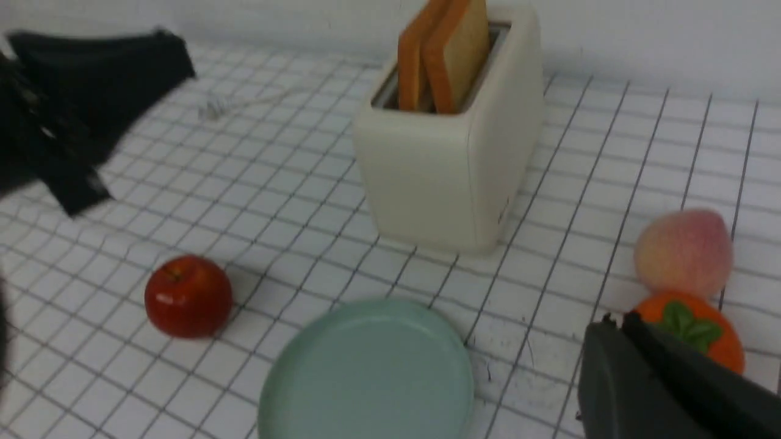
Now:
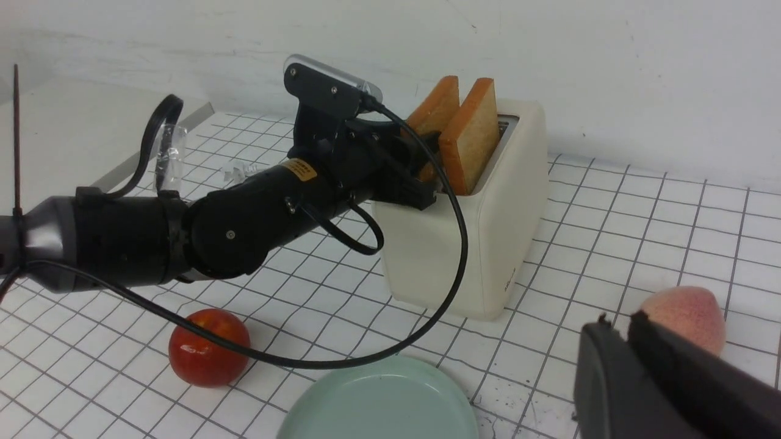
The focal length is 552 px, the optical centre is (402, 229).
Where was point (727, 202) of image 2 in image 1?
[733, 117]
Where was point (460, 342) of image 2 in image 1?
[453, 282]
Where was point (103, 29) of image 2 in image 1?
out of view
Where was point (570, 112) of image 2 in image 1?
[565, 27]
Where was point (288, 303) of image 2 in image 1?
[272, 248]
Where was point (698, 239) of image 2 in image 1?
[702, 160]
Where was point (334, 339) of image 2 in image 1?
[320, 284]
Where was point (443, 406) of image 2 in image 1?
[436, 347]
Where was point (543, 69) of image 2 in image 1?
out of view
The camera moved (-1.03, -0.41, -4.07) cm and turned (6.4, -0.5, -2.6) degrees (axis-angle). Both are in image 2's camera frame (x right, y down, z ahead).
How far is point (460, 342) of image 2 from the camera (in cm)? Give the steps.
In image 1: (453, 282)
Lens distortion: small
Without the rotation = (453, 282) rotated by (-6.4, 0.5, 2.6) degrees = (455, 348)
Parallax in y = 348 - 342 = 6 px, too small to triangulate
Depth by eye ≈ 58.2 cm
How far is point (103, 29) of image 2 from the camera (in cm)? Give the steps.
In image 1: out of view, so can't triangulate
Depth by eye ≈ 121.3 cm
